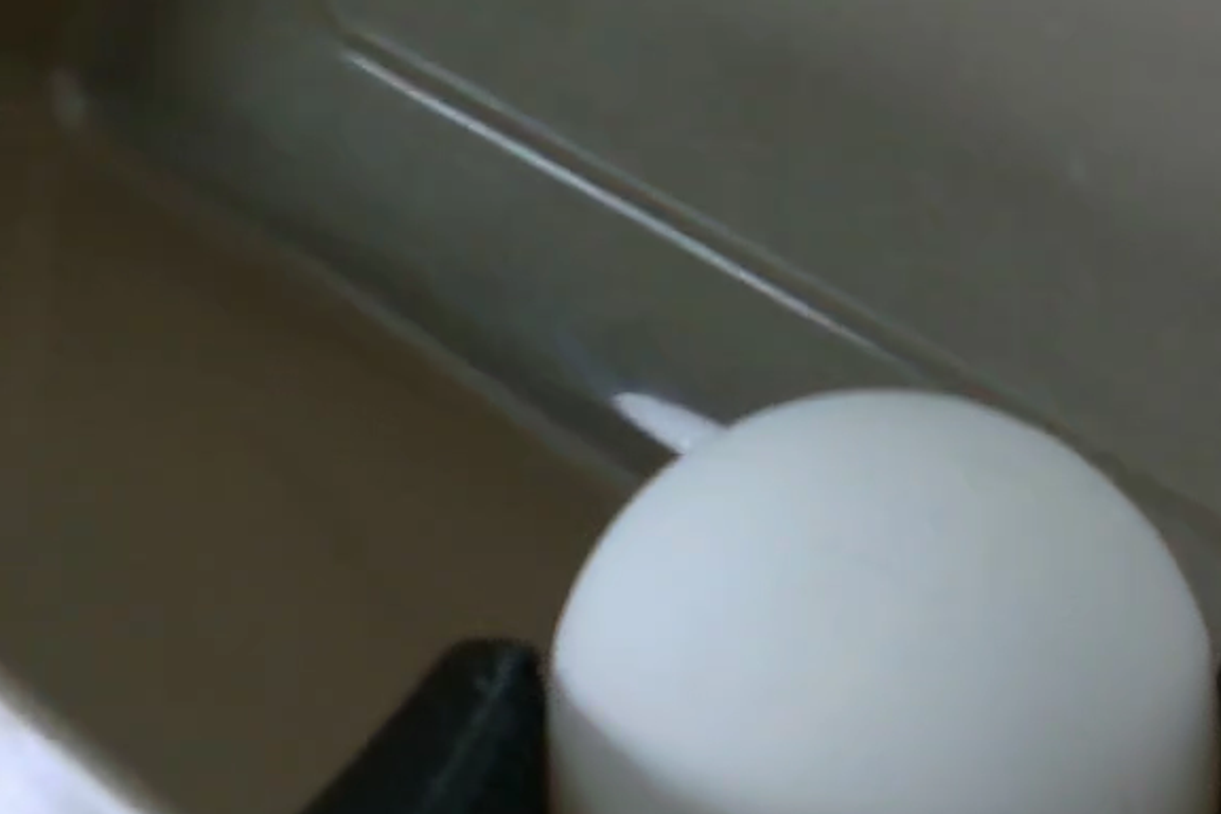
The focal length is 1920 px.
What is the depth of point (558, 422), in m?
0.25
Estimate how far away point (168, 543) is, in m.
0.20
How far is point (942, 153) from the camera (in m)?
0.24
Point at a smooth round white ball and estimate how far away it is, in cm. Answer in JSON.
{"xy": [882, 696], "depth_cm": 9.3}
